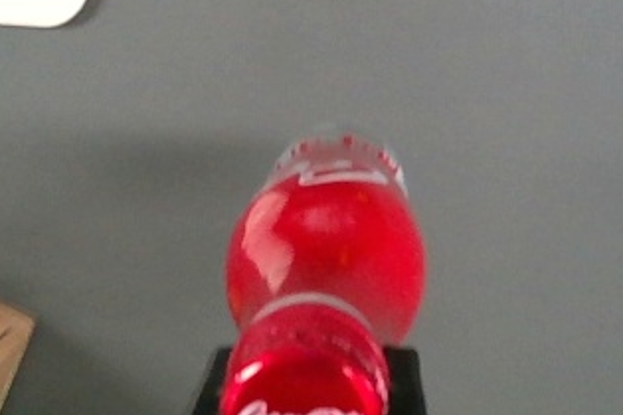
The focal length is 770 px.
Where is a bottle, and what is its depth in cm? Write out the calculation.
Location: (325, 257)
Opposite edges: (230, 307), (414, 315)
Apparent size = sqrt((414 - 230)^2 + (315 - 307)^2) = 184 px
Real size ≈ 4.4 cm
Depth = focal length * real size / apparent size = 770 * 4.4 / 184 = 18.4 cm
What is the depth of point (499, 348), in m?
0.64
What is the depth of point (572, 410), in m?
0.65
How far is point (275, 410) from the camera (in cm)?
11.9
